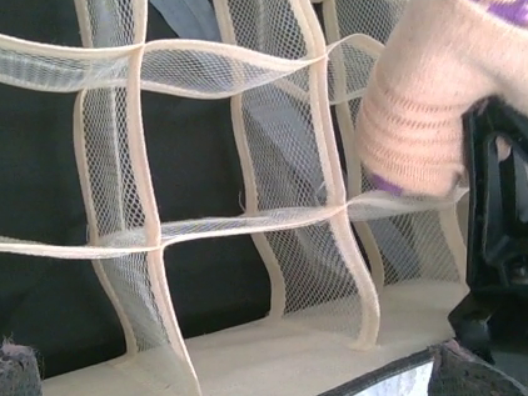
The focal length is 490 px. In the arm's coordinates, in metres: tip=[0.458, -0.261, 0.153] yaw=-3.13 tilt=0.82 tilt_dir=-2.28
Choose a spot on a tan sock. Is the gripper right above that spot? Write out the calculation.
Tan sock: at (451, 56)
Going straight down, the gripper lands at: (45, 307)
Offset right in the picture ≈ 0.084 m
Offset up in the picture ≈ 0.083 m
Picture right, in the arm's axes = (cos(yaw), sin(yaw)) = (cos(-3.13), sin(-3.13)) = (-1.000, -0.012)
Picture up, in the arm's axes = (-sin(yaw), cos(yaw)) = (0.012, -1.000)
Move = offset right * picture right + offset up * picture up = 0.084 * (-1.000, -0.012) + 0.083 * (0.012, -1.000) = (-0.083, -0.084) m
Goal = tip + move = (0.458, -0.261) + (-0.083, -0.084) = (0.375, -0.345) m
Length of the move = sqrt((-0.083)^2 + (-0.084)^2) = 0.118 m
Lined up (within 0.02 m)? 0.118 >= 0.02, so no
